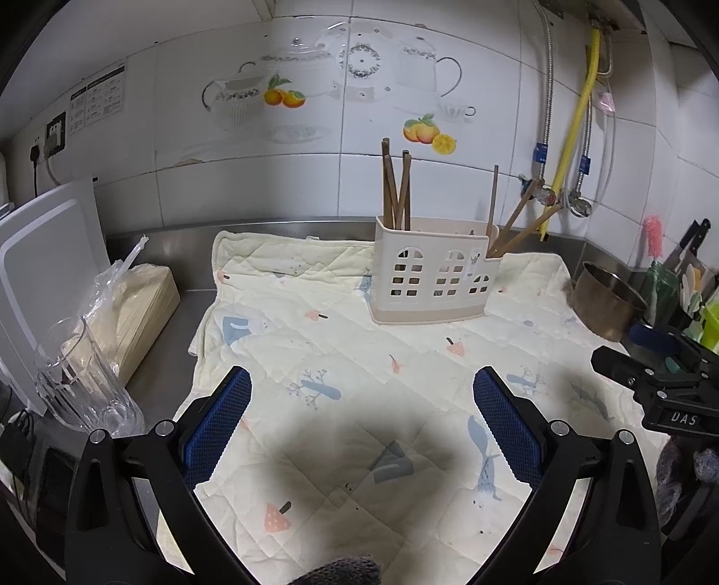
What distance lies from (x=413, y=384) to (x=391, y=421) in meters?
0.059

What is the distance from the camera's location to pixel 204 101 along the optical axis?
309 mm

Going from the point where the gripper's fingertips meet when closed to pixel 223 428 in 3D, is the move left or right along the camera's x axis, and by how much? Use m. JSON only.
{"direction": "left", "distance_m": 0.048}

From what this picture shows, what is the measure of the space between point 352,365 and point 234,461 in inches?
6.96

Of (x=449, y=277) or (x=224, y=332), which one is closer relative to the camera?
(x=224, y=332)

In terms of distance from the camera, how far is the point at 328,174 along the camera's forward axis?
41.7 centimetres

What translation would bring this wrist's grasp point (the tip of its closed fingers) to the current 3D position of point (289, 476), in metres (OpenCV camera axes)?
(-0.064, 0.127, 0.066)

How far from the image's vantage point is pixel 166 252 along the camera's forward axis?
40.0 cm

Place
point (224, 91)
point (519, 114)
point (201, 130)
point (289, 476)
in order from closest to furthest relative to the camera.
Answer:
point (289, 476) → point (224, 91) → point (201, 130) → point (519, 114)

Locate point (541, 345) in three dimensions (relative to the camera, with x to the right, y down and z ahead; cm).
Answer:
(28.2, 8.6, 36.4)

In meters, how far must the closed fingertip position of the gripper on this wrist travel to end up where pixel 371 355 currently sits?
0.216

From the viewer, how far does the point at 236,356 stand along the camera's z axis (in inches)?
12.28

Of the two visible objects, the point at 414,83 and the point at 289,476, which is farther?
the point at 414,83

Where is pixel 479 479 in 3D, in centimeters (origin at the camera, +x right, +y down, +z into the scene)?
(11.0, 17.6, 19.8)

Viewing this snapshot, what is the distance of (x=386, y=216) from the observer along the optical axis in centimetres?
31.8

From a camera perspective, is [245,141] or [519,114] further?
[519,114]

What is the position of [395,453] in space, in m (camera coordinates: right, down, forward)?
(0.031, 0.152, 0.226)

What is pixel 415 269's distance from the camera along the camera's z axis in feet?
1.164

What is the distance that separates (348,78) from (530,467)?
475mm

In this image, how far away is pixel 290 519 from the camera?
0.161 meters

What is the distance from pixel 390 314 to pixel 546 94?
50.7cm

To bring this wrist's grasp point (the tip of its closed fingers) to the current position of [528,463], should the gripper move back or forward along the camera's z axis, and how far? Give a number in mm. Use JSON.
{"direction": "back", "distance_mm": 72}

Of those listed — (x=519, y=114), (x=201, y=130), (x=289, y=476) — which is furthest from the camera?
(x=519, y=114)

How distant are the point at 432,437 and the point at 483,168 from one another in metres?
0.453

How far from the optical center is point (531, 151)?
0.431 metres

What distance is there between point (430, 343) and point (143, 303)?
419 millimetres

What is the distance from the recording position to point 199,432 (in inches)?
2.54
